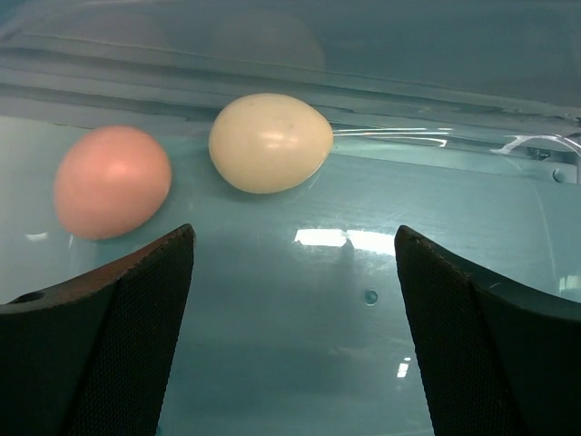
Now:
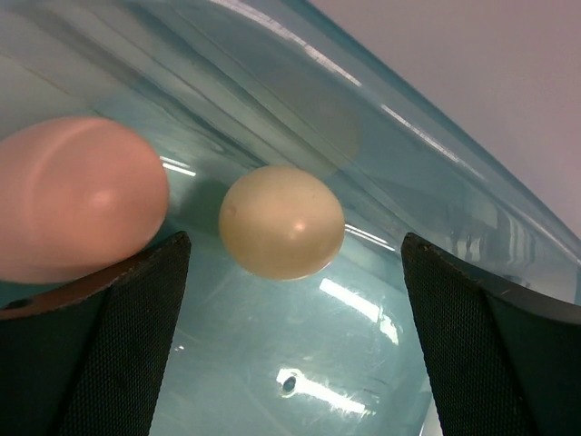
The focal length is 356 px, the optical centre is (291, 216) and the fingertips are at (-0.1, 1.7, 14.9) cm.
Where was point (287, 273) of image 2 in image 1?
[282, 185]
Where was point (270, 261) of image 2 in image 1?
[260, 179]
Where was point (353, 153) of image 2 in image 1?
[322, 62]
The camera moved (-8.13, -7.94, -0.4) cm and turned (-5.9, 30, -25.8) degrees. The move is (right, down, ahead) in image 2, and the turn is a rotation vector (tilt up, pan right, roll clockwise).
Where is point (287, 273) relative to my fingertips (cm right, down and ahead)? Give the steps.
Same point in image 1: (282, 185)
Lens distortion: small
Corrected for the turn = (282, 185) rotated by (5.9, -30, 25.8) degrees = (107, 92)
Parallax in y = 92 − 273 = -181 px
Pixels from centre = 92 − 216 = -124 px
Depth = (focal length × move down − pixels from centre × move ahead) / parallax = (356 × (-7.94) − (-124) × (-0.4)) / (-181) = (-2826.64 − 49.6) / (-181) = -2876.24 / (-181) = 15.9 cm
Right of the camera = (x − centre x) × depth / focal length = (287 − 291) × 15.9 / 356 = -0.2 cm
Down from the camera = (y − centre y) × depth / focal length = (273 − 216) × 15.9 / 356 = 2.5 cm
Offset = (right, down, depth) − fingertips = (-0.2, 2.5, 15.9) − (-0.1, 1.7, 14.9) = (-0.1, 0.8, 1.0) cm
Between the fingers? maybe
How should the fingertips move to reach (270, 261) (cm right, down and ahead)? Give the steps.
Same point in image 1: (260, 179)
Lens distortion: small
Corrected for the turn = (260, 179) rotated by (5.9, -30, 25.8) degrees = (82, 71)
Parallax in y = 71 − 261 = -190 px
Pixels from centre = 71 − 216 = -145 px
Depth = (focal length × move down − pixels from centre × move ahead) / parallax = (356 × (-7.94) − (-145) × (-0.4)) / (-190) = (-2826.64 − 58) / (-190) = -2884.64 / (-190) = 15.2 cm
Right of the camera = (x − centre x) × depth / focal length = (270 − 291) × 15.2 / 356 = -0.9 cm
Down from the camera = (y − centre y) × depth / focal length = (261 − 216) × 15.2 / 356 = 1.9 cm
Offset = (right, down, depth) − fingertips = (-0.9, 1.9, 15.2) − (-0.1, 1.7, 14.9) = (-0.8, 0.2, 0.3) cm
Between the fingers? yes
